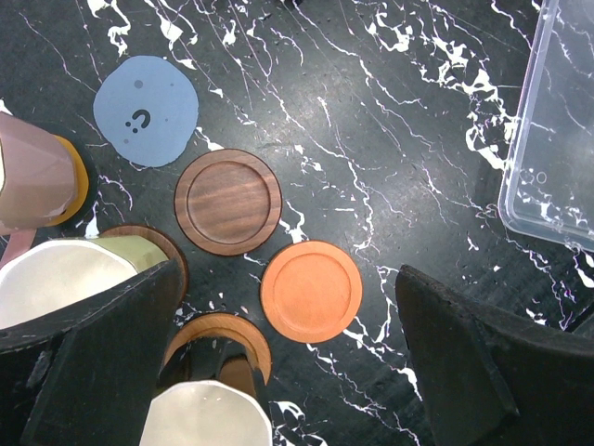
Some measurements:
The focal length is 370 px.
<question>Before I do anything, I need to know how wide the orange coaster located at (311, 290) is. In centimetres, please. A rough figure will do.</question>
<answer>About 9 cm.</answer>
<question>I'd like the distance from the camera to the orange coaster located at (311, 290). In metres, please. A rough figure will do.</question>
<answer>About 0.32 m.</answer>
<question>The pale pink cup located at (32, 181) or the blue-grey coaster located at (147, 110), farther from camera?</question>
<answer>The blue-grey coaster.</answer>
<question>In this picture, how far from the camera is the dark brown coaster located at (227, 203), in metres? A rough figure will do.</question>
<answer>About 0.31 m.</answer>
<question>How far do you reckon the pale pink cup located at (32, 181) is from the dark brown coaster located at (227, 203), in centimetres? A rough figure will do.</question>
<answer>About 14 cm.</answer>
